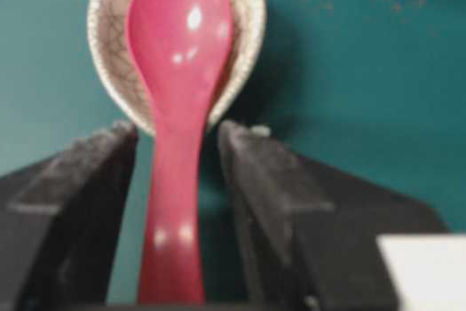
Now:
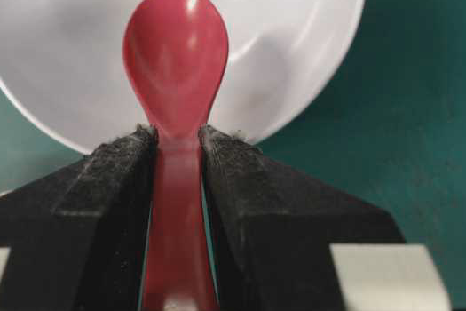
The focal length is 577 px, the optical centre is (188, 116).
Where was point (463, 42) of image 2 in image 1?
out of view
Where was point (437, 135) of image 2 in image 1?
out of view
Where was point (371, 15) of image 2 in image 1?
out of view
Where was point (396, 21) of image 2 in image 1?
out of view
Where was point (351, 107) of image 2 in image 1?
out of view
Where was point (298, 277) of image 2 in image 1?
on the gripper
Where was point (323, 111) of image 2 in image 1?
out of view
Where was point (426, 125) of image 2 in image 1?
out of view
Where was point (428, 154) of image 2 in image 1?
out of view
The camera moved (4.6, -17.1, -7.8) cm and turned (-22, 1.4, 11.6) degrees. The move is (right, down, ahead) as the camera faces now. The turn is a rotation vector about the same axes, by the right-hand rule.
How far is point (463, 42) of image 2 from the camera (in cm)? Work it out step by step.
In image 1: out of view, so can't triangulate
Estimated depth ≈ 26.4 cm
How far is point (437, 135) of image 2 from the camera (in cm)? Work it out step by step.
In image 1: out of view, so can't triangulate
Estimated depth ≈ 26.0 cm
